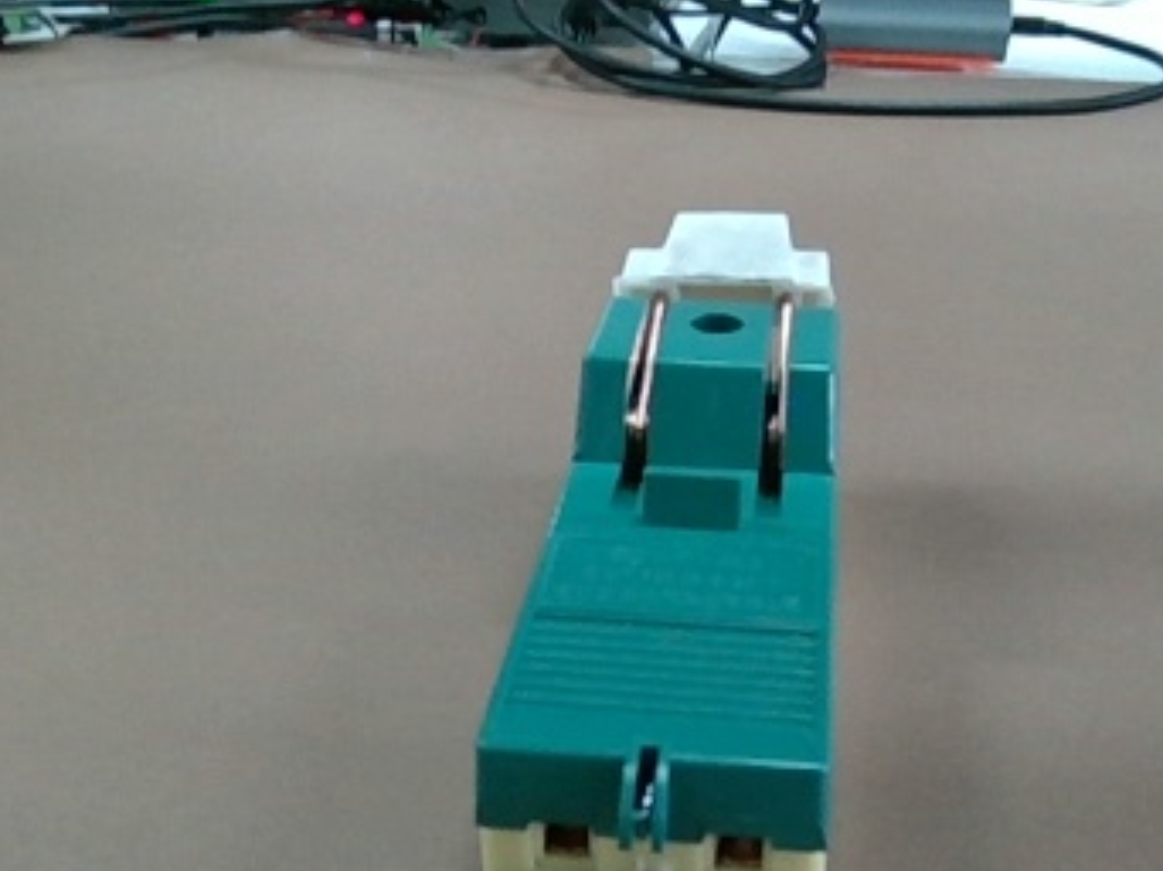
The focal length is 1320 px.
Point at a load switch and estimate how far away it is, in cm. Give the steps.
Pixel: (664, 637)
Endpoints: (535, 566), (834, 575)
Apparent span = √((834 − 535)² + (575 − 566)²) = 299 px
Real span ≈ 4.3 cm
Depth = focal length × real span / apparent span = 1320 × 4.3 / 299 = 19.0 cm
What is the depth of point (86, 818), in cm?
18.6
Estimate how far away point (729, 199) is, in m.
0.441
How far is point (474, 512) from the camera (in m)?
0.262
